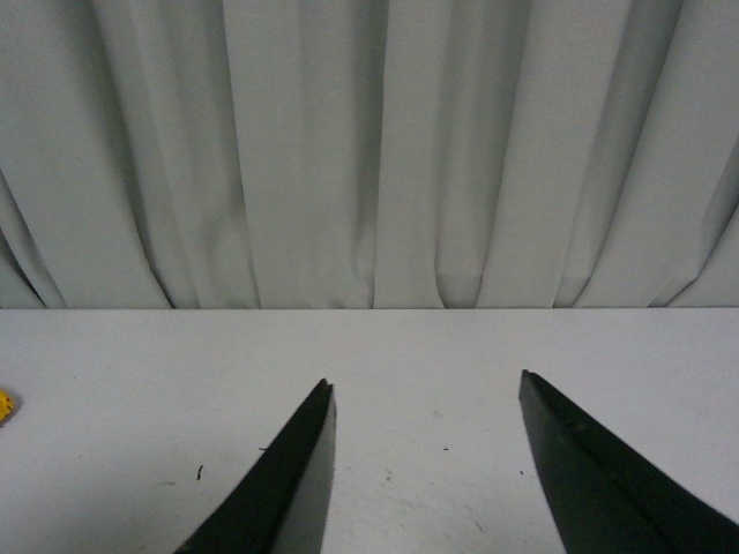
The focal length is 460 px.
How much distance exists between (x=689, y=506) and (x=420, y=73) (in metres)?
0.405

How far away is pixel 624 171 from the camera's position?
471 millimetres

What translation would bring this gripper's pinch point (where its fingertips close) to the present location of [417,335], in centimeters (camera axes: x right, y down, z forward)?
(4.8, 4.0, 44.4)

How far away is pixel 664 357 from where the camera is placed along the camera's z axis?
19.92 inches

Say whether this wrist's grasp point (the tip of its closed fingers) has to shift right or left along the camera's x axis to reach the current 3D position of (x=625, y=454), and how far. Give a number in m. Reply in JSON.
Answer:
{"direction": "right", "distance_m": 0.033}

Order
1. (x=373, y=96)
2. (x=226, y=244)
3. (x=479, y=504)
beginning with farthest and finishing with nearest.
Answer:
(x=226, y=244) > (x=373, y=96) > (x=479, y=504)

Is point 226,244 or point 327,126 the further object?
point 226,244

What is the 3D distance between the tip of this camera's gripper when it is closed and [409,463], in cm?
32.1

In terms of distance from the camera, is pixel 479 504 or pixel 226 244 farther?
pixel 226 244

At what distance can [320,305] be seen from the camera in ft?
1.934

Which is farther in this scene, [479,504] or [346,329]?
[346,329]

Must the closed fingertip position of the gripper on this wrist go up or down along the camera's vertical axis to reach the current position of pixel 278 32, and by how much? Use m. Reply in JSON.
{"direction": "up", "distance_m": 0.237}

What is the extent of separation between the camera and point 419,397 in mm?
458

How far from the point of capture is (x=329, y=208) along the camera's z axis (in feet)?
1.631

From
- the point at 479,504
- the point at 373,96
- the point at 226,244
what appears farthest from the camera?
the point at 226,244

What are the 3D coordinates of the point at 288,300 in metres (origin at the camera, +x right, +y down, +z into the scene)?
(-0.103, 0.023, 0.582)

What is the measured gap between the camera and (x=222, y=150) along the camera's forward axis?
47.4cm

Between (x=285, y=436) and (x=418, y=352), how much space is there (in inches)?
17.60

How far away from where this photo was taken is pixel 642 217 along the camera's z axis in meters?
0.482

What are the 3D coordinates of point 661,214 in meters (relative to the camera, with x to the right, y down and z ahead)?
(0.305, -0.072, 0.477)

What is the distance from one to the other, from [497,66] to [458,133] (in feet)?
0.222

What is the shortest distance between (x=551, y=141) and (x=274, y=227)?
0.297 m

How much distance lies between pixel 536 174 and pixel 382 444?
0.977ft

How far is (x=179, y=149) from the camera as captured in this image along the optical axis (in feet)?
1.498

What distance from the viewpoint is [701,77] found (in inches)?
15.46

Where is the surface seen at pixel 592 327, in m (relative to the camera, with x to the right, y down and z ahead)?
(0.270, 0.054, 0.553)

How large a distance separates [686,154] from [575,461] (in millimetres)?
472
